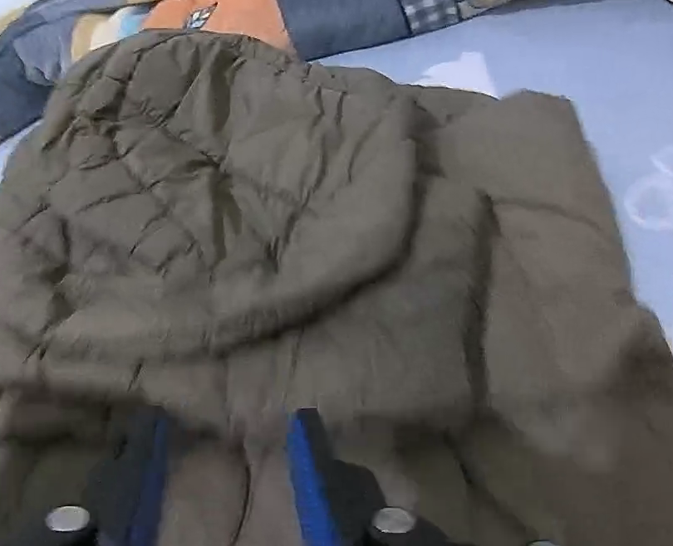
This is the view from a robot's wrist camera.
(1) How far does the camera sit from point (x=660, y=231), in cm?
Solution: 27.1 cm
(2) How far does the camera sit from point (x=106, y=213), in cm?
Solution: 22.9 cm
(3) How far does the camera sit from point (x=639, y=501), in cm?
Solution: 16.1 cm
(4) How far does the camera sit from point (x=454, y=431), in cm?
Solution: 20.3 cm
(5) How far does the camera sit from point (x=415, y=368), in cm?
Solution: 19.0 cm
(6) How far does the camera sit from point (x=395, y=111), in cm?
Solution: 25.8 cm
